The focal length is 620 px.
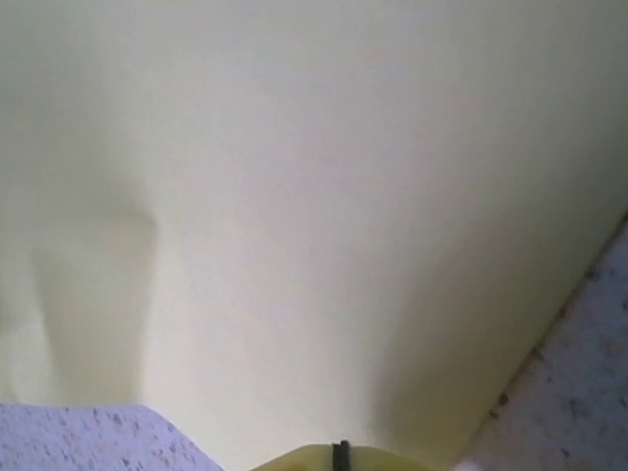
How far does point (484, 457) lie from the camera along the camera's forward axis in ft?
0.310

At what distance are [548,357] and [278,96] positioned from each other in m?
0.065

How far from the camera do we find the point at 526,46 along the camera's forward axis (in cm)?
8.0

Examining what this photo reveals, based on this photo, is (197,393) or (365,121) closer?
(365,121)

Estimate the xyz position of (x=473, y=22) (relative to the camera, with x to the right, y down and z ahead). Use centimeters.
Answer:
(2.2, -2.9, 8.4)

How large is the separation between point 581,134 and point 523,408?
0.040m

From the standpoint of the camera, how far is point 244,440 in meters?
0.138

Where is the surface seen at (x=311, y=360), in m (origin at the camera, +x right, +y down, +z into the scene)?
(0.000, 0.024, 0.118)

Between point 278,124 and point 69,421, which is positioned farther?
point 69,421

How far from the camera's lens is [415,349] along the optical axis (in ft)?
0.330

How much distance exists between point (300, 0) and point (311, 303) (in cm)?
5.4

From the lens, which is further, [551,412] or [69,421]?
[69,421]

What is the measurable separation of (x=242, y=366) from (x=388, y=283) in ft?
0.155

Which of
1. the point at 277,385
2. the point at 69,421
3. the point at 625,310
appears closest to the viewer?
the point at 625,310

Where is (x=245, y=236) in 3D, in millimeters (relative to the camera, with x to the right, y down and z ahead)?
(-14, 0, 126)

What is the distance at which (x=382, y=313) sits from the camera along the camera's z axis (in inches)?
4.12

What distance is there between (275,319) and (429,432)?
3.9 cm

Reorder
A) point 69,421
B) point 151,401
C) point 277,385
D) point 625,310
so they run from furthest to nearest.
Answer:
point 69,421 → point 151,401 → point 277,385 → point 625,310

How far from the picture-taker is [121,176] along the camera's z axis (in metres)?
0.134

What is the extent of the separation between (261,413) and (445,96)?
0.079 meters

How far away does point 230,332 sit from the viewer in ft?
0.445

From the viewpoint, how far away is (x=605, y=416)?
80 mm

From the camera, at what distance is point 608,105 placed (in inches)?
2.91
